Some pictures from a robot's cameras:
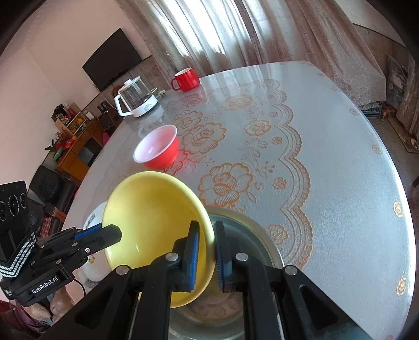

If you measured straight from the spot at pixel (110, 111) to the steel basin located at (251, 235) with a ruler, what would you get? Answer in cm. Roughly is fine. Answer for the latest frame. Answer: 277
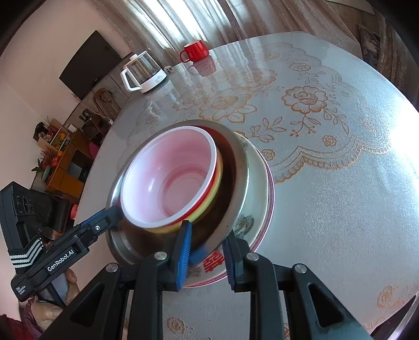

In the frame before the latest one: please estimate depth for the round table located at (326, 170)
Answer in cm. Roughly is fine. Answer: 20
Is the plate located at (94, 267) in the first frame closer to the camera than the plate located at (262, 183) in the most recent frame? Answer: No.
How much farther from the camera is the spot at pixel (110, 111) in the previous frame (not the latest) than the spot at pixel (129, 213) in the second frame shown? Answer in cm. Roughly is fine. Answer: 195
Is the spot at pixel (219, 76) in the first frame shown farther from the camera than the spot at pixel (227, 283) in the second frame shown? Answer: Yes.
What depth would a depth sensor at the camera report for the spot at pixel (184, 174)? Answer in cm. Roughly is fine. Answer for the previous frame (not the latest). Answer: 31
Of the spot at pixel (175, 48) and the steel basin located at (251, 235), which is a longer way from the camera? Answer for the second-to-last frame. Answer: spot at pixel (175, 48)
